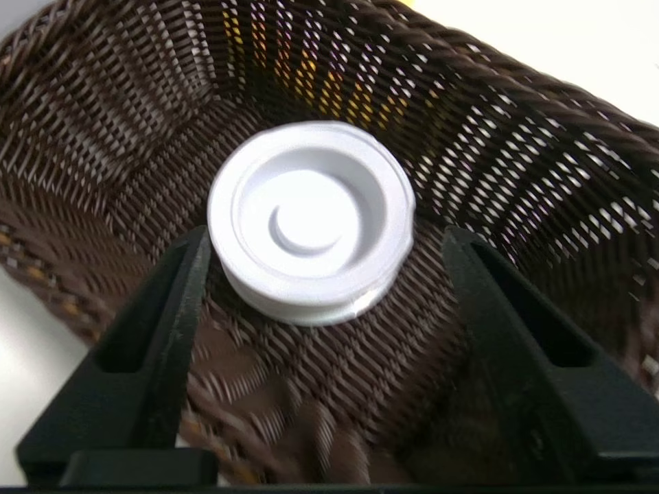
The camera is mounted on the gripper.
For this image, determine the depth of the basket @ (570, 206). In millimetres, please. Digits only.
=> 233
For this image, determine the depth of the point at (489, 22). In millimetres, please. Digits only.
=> 382
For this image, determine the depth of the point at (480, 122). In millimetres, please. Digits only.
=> 241
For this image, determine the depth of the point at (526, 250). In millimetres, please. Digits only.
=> 264
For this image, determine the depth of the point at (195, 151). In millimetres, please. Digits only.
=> 294
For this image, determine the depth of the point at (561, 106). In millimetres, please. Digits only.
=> 214
